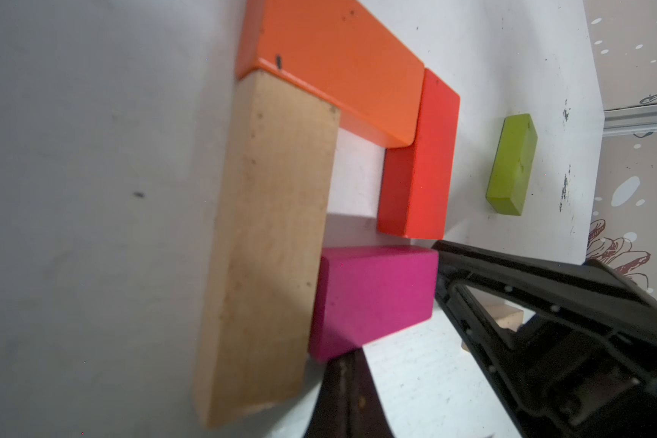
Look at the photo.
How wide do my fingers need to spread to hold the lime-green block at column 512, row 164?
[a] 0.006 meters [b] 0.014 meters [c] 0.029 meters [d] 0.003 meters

c

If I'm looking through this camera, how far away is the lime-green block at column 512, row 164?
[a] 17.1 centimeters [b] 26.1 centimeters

a

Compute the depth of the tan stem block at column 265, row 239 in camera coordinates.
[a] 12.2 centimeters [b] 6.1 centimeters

b

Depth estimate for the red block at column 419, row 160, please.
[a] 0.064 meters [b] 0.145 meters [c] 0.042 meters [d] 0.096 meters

d

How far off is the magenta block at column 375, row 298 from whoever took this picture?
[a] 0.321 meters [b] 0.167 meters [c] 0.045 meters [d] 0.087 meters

d

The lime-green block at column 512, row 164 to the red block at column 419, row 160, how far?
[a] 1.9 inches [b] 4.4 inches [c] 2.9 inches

b

